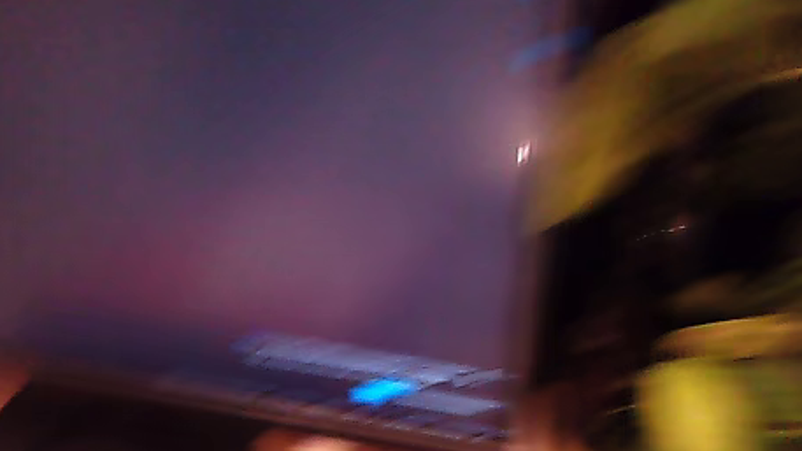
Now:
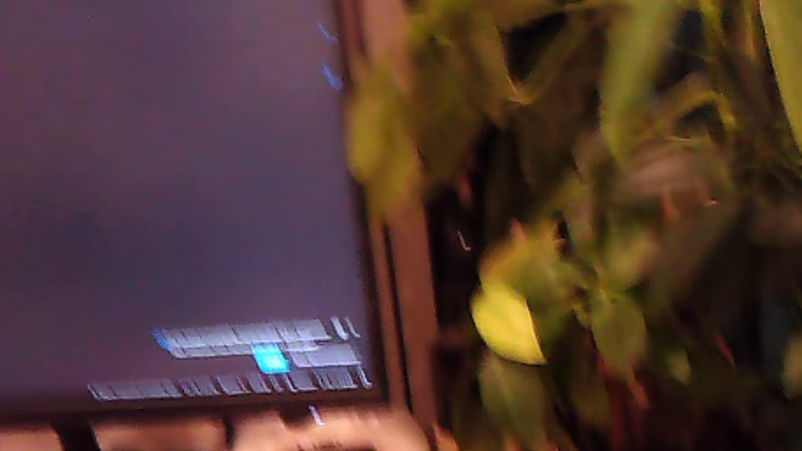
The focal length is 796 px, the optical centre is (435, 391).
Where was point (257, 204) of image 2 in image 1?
[384, 213]
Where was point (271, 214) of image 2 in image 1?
[400, 229]
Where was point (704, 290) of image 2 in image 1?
out of view
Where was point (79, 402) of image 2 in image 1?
[133, 382]
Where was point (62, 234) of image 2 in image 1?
[119, 194]
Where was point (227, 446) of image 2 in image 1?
hidden
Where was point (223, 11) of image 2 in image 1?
out of view
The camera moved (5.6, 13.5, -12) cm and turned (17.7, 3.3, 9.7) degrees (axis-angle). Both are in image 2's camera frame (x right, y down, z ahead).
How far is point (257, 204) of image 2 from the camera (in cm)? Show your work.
Match in image 1: (384, 213)
Lens distortion: small
Corrected for the turn = (384, 213) rotated by (-17.7, -3.3, -9.7) degrees = (331, 475)
Disparity in y = 475 - 204 = 271 px
Pixels from centre = 475 - 391 = 84 px
Depth = (focal length * move down - pixels from centre * move ahead) / disparity = (796 * 13.5 - 84 * (-12)) / 271 = (10746 - (-1008)) / 271 = 11754 / 271 = 43.4 cm
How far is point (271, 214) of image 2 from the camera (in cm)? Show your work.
Match in image 1: (400, 229)
Lens distortion: small
Corrected for the turn = (400, 229) rotated by (-17.7, -3.3, -9.7) degrees = (349, 488)
Disparity in y = 488 - 214 = 274 px
Pixels from centre = 488 - 391 = 97 px
Depth = (focal length * move down - pixels from centre * move ahead) / disparity = (796 * 13.5 - 97 * (-12)) / 274 = (10746 - (-1164)) / 274 = 11910 / 274 = 43.5 cm
